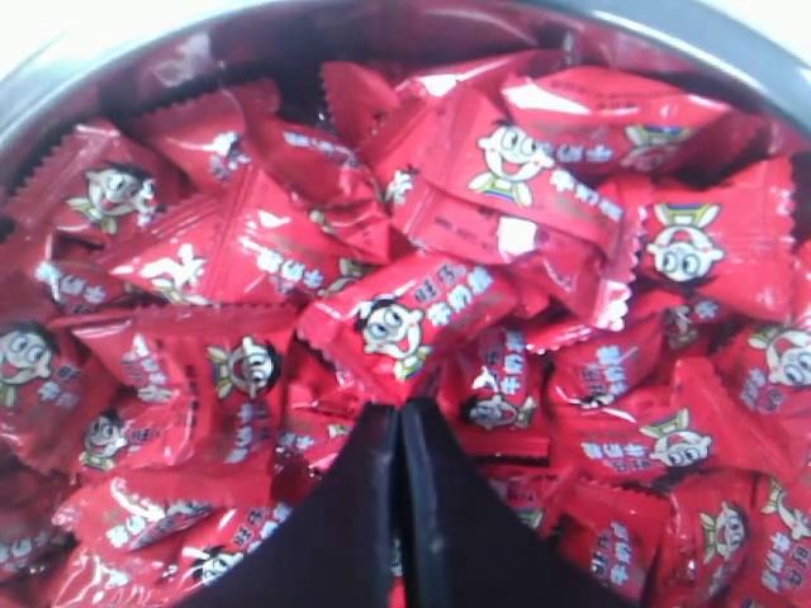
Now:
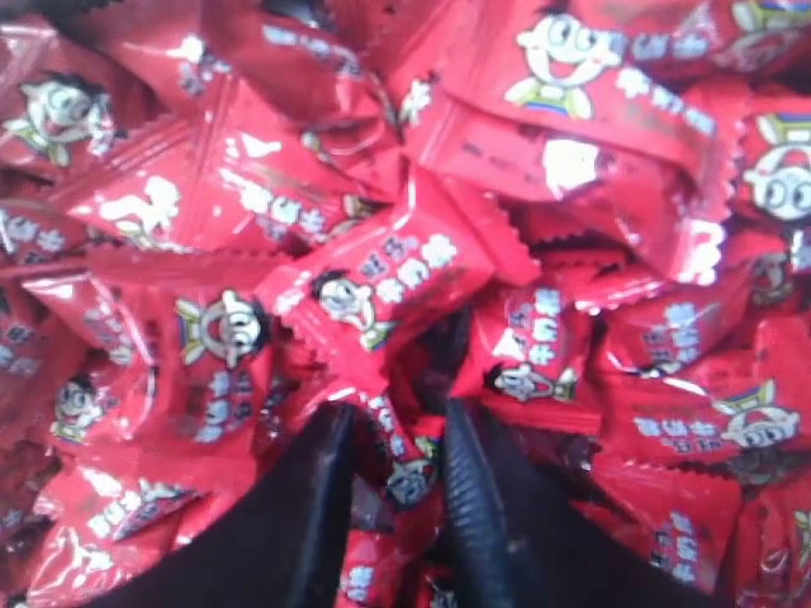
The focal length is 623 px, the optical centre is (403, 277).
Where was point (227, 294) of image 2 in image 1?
[246, 340]
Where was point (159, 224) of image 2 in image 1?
[187, 281]
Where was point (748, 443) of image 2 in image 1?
[671, 463]
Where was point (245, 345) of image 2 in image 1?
[261, 380]
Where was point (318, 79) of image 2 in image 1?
[327, 170]
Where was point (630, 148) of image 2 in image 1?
[559, 229]
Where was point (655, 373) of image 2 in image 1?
[595, 403]
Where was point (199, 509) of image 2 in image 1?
[208, 525]
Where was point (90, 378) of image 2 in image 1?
[118, 412]
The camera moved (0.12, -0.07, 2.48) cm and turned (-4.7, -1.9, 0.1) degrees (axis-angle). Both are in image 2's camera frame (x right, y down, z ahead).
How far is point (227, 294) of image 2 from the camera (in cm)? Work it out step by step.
Same point in image 1: (246, 340)
Lens distortion: small
Corrected for the turn = (246, 340) rotated by (4.7, 1.9, -0.1) degrees = (269, 289)
Shift in x = 269 - 227 = 42 px
Pixels from centre = 269 - 403 = -134 px
Depth = (focal length · move right - pixels from centre · move ahead) / shift = (623 · 0.12 - (-134) · 2.48) / 42 = (74.76 - (-332.32)) / 42 = 407.08 / 42 = 9.7 cm
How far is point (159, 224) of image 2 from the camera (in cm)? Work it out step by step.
Same point in image 1: (187, 281)
Lens distortion: small
Corrected for the turn = (187, 281) rotated by (4.7, 1.9, -0.1) degrees = (209, 230)
Shift in x = 209 - 159 = 50 px
Pixels from centre = 209 - 403 = -194 px
Depth = (focal length · move right - pixels from centre · move ahead) / shift = (623 · 0.12 - (-194) · 2.48) / 50 = (74.76 - (-481.12)) / 50 = 555.88 / 50 = 11.1 cm
